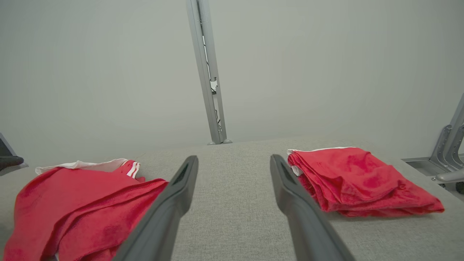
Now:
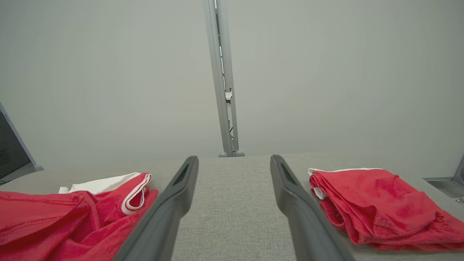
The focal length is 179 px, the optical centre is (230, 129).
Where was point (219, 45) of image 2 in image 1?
[202, 34]
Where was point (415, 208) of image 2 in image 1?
[381, 179]
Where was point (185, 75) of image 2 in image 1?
[169, 66]
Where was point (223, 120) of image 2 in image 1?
[210, 110]
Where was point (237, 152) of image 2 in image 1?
[225, 141]
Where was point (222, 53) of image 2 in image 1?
[205, 42]
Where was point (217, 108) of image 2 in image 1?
[203, 99]
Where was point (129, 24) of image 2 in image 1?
[109, 14]
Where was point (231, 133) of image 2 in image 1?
[219, 124]
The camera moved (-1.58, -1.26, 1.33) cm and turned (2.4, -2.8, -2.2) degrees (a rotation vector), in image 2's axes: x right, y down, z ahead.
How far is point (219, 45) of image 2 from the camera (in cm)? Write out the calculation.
Same point in image 1: (202, 34)
Lens distortion: small
Without the rotation = (202, 34) rotated by (-2.4, 2.8, 2.2) degrees = (215, 43)
Disparity in x = 215 − 219 = -4 px, too small to triangulate
Depth by eye ≈ 61.9 cm
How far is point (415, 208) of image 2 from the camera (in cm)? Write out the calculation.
Same point in image 1: (381, 179)
Lens distortion: too large to triangulate
Depth by eye ≈ 20.9 cm
